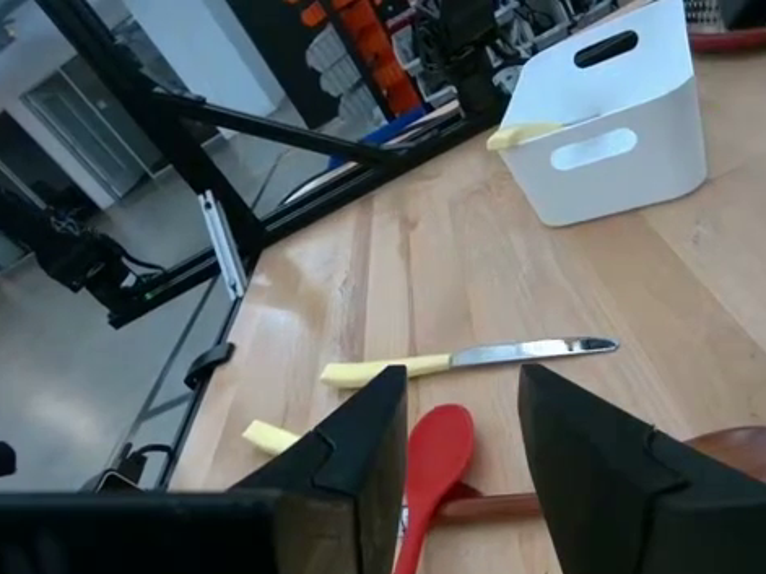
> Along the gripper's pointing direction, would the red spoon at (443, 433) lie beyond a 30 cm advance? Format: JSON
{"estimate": false}
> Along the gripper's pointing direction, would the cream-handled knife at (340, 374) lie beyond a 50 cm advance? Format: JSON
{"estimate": false}
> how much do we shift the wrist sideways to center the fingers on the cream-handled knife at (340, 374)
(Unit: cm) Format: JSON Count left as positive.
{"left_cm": 6.5}
